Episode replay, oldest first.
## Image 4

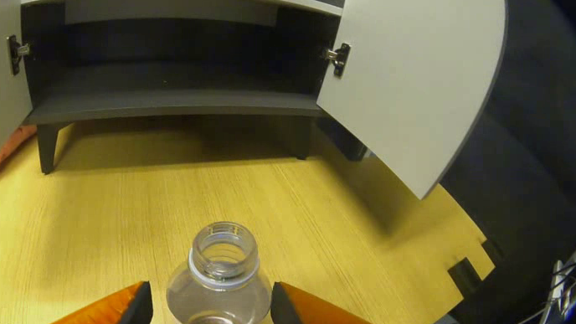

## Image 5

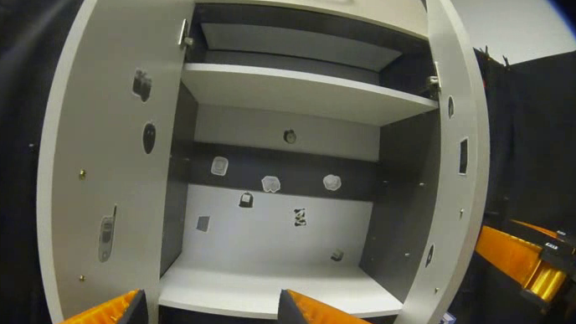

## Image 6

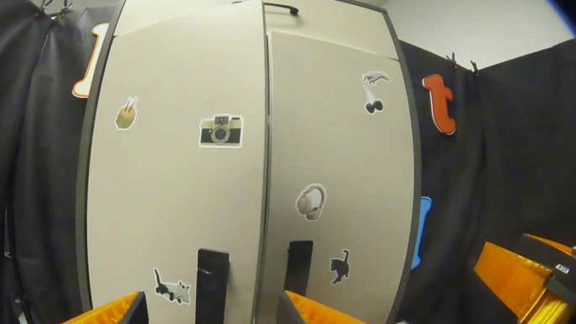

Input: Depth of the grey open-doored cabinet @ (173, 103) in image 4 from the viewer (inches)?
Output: It's about 12.8 in away.
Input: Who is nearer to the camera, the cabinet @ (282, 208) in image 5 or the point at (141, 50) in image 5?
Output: Going with the point at (141, 50) in image 5.
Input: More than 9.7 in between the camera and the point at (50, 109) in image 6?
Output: yes
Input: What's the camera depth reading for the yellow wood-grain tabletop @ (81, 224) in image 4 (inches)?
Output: Maybe 9.6 in.
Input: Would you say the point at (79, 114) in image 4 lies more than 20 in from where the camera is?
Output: no
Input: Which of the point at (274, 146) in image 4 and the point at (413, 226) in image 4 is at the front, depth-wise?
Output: Pretty sure it's the point at (413, 226) in image 4.
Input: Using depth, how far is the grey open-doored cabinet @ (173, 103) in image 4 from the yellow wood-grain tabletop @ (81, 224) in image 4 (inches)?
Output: Somewhere around 8.6 in.
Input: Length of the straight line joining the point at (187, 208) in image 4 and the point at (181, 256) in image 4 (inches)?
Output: Straight line: 3.2 in.
